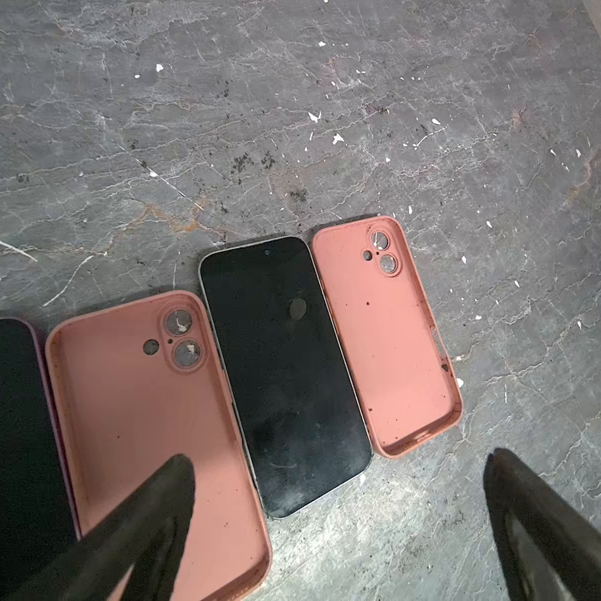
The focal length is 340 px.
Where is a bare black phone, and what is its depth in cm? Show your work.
Location: (283, 365)
Edge pixels: (232, 389), (343, 357)
Size in pixels = √((343 − 232)² + (389 − 357)²) = 116 px
Real size ≈ 7.0 cm
Distance = focal length × real size / size in pixels = 340 × 7.0 / 116 = 20.5 cm
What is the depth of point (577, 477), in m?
0.272
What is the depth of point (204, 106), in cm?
23.8
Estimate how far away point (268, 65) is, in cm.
26.9
